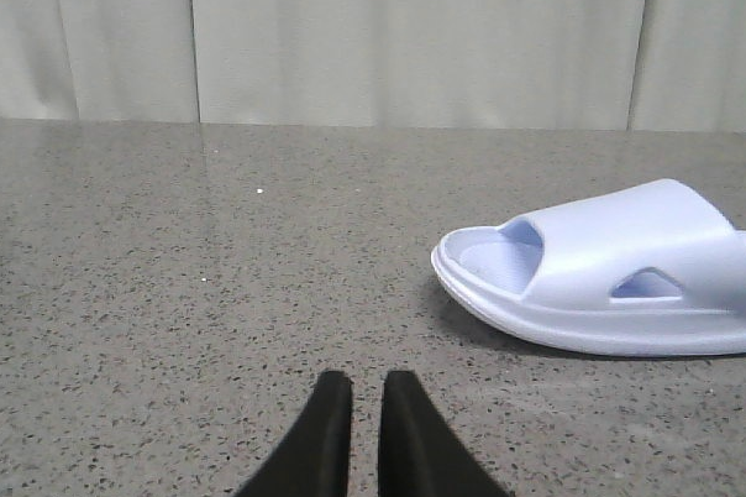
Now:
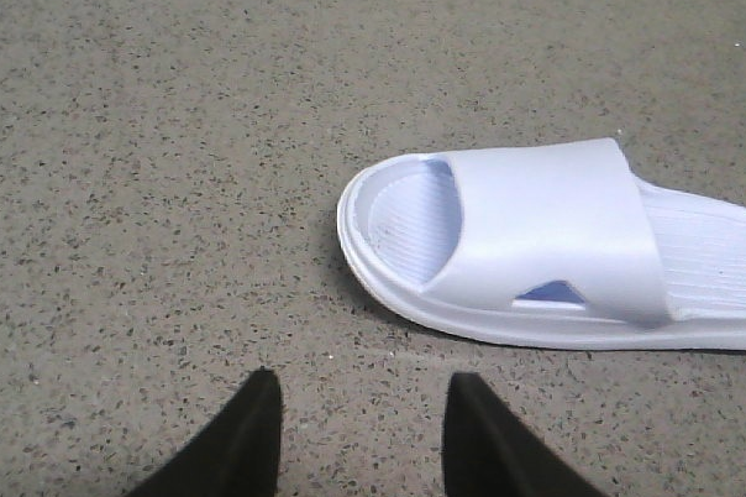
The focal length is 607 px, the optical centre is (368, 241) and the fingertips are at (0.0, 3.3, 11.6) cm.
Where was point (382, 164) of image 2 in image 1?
[463, 228]
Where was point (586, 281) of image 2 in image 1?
[673, 264]
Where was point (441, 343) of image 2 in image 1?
[553, 361]
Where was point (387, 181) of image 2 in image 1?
[470, 242]
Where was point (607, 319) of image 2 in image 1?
[710, 309]
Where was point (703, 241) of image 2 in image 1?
out of view
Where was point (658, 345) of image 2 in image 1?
out of view
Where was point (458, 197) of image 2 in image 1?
[537, 238]
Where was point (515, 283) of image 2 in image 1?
[607, 274]
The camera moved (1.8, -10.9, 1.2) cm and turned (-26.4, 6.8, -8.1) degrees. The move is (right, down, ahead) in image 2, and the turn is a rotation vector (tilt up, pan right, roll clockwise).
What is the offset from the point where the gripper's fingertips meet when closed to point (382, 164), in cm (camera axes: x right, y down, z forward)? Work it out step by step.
Match in image 1: (463, 228)
Lens distortion: small
With the camera's turn undone = (463, 228) rotated by (26.4, -6.8, 8.1) degrees = (419, -63)
Parallax in y = -63 − 164 = -227 px
Pixels from centre = -63 − 241 = -304 px
Depth = (focal length × move down − pixels from centre × move ahead) / parallax = (607 × (-10.9) − (-304) × 1.2) / (-227) = (-6616.3 − (-364.8)) / (-227) = -6251.5 / (-227) = 27.5 cm
Right of the camera = (x − centre x) × depth / focal length = (382 − 368) × 27.5 / 607 = 0.6 cm
Down from the camera = (y − centre y) × depth / focal length = (164 − 241) × 27.5 / 607 = -3.5 cm
From the fingertips = (right, down, depth) − fingertips = (0.6, -3.5, 27.5) − (0.0, 3.3, 11.6) = (0.6, -6.8, 15.9) cm
If I closed now, would that point be between the fingertips? no
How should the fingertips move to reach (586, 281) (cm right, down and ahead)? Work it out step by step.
Match in image 1: (673, 264)
Lens distortion: small
With the camera's turn undone = (673, 264) rotated by (26.4, -6.8, 8.1) degrees = (620, 16)
Parallax in y = 16 − 281 = -265 px
Pixels from centre = 16 − 241 = -225 px
Depth = (focal length × move down − pixels from centre × move ahead) / parallax = (607 × (-10.9) − (-225) × 1.2) / (-265) = (-6616.3 − (-270)) / (-265) = -6346.3 / (-265) = 23.9 cm
Right of the camera = (x − centre x) × depth / focal length = (586 − 368) × 23.9 / 607 = 8.6 cm
Down from the camera = (y − centre y) × depth / focal length = (281 − 241) × 23.9 / 607 = 1.6 cm
From the fingertips = (right, down, depth) − fingertips = (8.6, 1.6, 23.9) − (0.0, 3.3, 11.6) = (8.6, -1.7, 12.3) cm
If I closed now, would that point be between the fingertips? no
